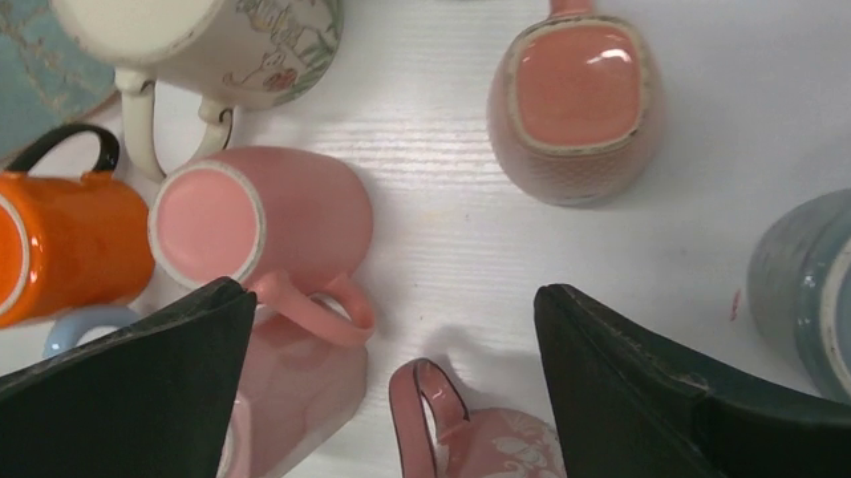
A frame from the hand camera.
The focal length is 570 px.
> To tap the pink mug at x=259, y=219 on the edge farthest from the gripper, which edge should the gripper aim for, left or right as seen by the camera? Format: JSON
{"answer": "left"}
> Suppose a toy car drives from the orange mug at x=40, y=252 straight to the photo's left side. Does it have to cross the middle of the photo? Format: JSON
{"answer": "no"}
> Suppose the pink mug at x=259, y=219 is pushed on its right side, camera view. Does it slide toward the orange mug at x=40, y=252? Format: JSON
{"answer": "yes"}
